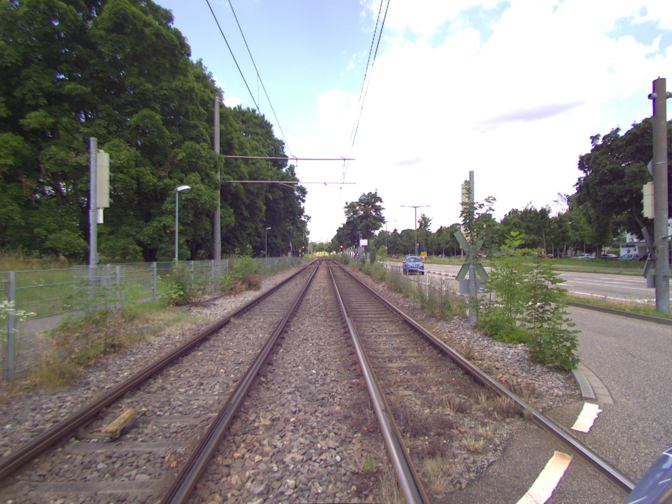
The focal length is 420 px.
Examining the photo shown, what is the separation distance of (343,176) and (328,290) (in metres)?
9.05

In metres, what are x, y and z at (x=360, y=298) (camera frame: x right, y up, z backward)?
(0.93, -1.73, -16.03)

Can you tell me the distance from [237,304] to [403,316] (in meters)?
6.38

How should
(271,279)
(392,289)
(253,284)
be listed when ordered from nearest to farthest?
1. (392,289)
2. (253,284)
3. (271,279)

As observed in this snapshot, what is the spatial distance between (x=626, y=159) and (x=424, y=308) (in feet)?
114

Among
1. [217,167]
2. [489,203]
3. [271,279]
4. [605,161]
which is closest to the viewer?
[489,203]

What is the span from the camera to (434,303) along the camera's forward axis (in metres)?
10.7

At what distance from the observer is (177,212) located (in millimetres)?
21375

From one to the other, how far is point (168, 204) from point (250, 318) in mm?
12343

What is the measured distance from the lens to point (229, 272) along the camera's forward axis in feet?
57.9

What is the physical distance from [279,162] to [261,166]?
2118cm

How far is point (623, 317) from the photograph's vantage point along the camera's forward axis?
10207 millimetres

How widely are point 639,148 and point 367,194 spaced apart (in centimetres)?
4417

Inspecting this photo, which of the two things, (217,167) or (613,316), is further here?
(217,167)

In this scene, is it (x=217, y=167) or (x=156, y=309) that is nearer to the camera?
(x=156, y=309)

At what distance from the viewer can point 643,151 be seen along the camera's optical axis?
36.3 metres

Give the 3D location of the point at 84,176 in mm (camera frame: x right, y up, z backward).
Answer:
(-11435, 3313, -19080)

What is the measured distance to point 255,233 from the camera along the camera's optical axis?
4970 centimetres

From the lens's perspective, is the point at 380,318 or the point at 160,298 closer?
the point at 380,318

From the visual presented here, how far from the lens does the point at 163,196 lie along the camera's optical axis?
22.8 m

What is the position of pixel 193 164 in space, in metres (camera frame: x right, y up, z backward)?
(-7.90, 4.67, -23.15)

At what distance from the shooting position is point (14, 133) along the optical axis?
2150 centimetres

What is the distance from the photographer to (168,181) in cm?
2143
